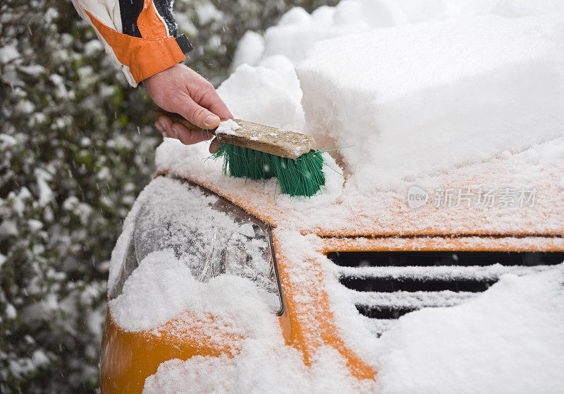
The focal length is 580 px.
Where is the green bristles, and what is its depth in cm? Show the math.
Position in the image: (274, 166)
Edge pixels: (213, 154), (323, 178)
Size in pixels = √((323 - 213)² + (178 - 154)²) = 113 px
Physical size ≈ 15.5 cm
Depth = focal length × physical size / size in pixels = 580 × 15.5 / 113 = 79.6 cm
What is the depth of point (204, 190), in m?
0.836
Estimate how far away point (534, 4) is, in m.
1.019
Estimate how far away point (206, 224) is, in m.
0.764
